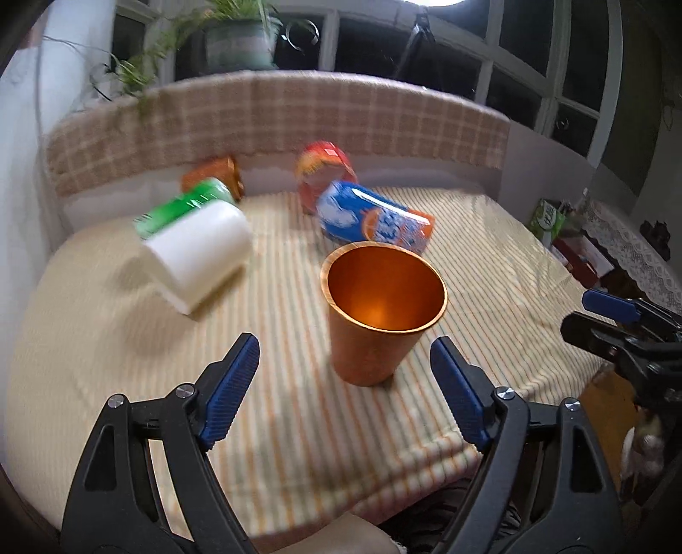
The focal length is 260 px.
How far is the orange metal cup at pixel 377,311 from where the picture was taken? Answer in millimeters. Maybe 198 millimeters.
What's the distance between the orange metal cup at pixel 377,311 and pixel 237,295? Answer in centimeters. Close to 12.9 centimeters.
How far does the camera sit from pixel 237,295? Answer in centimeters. 23.0 centimeters.
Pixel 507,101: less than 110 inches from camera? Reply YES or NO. YES
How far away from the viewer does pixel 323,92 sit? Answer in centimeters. Close to 32.2 centimeters.
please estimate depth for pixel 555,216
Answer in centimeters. Close to 58.7 centimeters.
